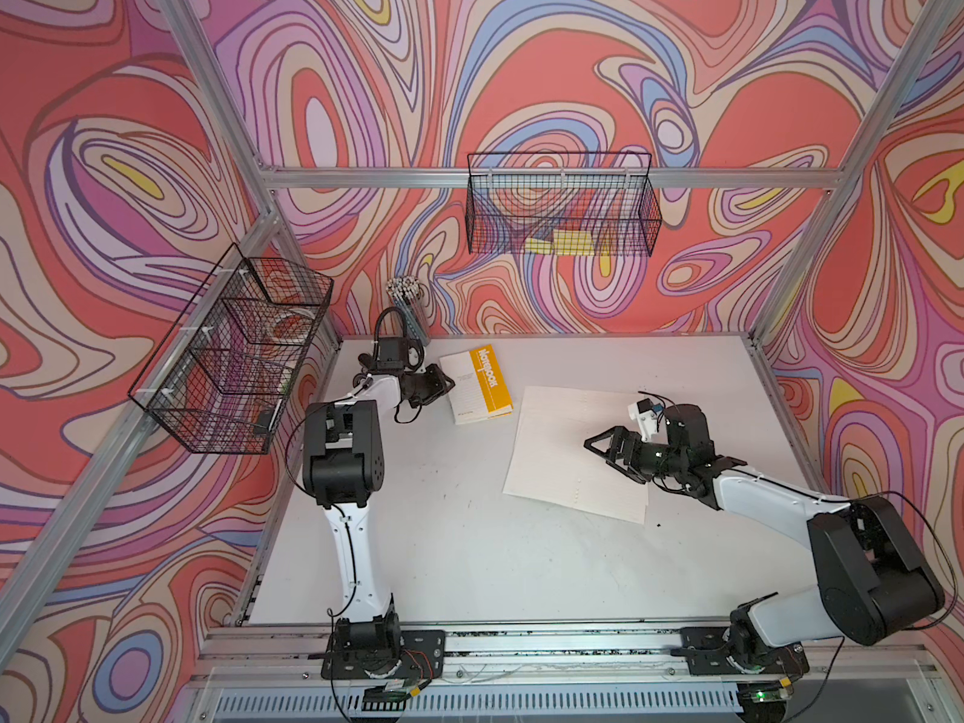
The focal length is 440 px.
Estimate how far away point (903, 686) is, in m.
0.730
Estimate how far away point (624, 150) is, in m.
0.901
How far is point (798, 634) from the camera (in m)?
0.566
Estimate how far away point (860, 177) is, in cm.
89.4
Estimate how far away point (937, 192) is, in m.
0.720
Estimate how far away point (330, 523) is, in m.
0.603
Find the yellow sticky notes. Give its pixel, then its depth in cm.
(561, 243), 83.7 cm
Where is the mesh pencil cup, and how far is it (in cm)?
(406, 290), 106.7 cm
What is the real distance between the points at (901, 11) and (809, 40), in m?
0.136
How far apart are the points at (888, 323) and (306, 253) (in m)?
1.219
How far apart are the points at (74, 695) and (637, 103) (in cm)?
122.4
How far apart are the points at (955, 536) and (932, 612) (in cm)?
36.0
